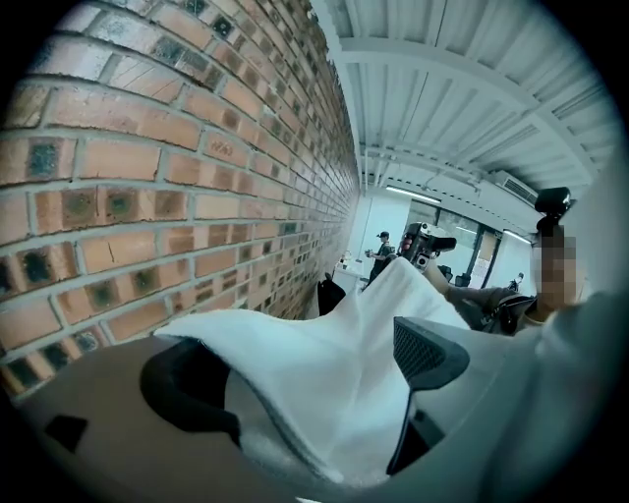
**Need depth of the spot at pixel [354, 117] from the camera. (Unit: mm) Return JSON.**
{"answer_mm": 1081}

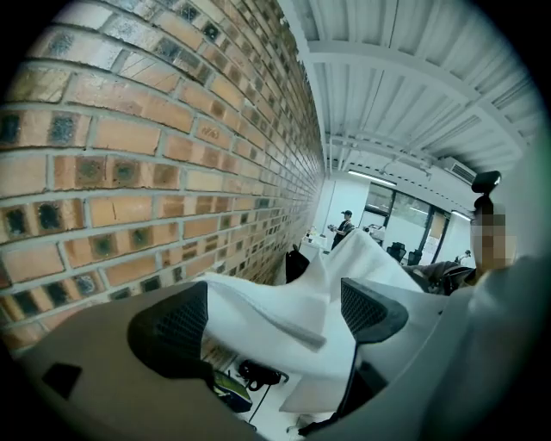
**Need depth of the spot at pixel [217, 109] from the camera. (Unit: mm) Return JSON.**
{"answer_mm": 242}

